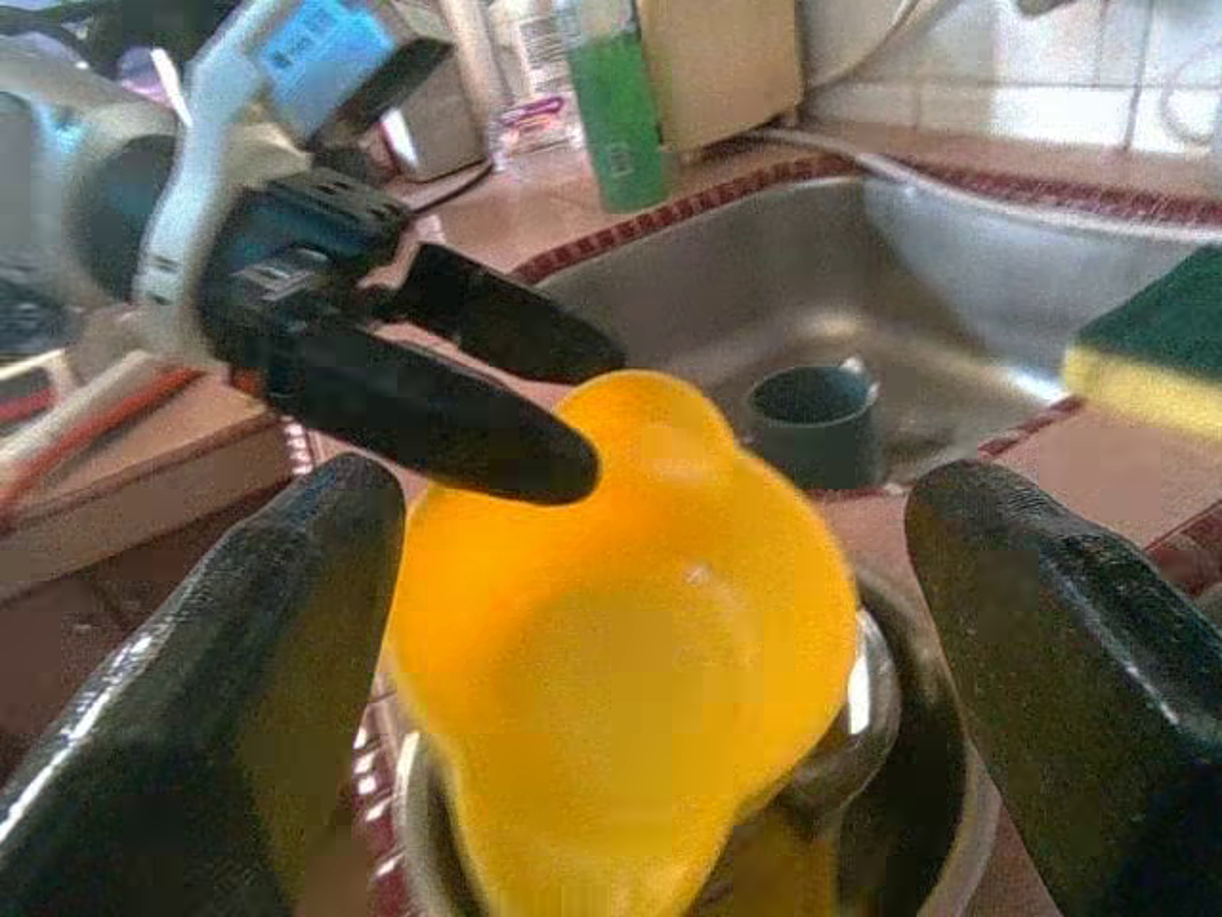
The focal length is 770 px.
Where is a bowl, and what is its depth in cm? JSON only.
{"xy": [631, 612], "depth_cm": 20.6}
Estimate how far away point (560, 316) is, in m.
0.241
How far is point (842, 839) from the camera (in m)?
0.176
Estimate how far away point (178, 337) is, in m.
0.180
